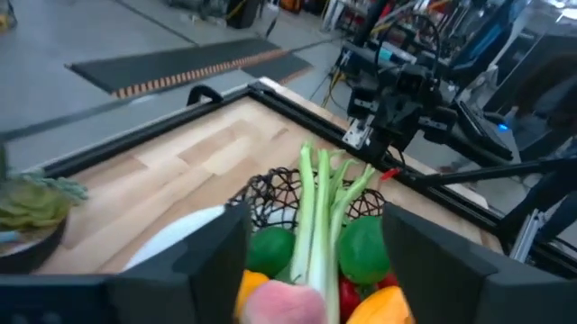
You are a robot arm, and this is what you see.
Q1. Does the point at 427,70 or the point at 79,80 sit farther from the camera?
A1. the point at 79,80

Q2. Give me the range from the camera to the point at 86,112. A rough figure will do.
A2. 171 cm

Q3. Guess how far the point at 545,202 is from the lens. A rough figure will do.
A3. 60 cm

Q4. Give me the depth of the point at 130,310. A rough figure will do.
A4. 4 cm

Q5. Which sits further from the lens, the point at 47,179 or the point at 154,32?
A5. the point at 154,32

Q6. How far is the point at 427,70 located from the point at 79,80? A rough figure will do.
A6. 220 cm

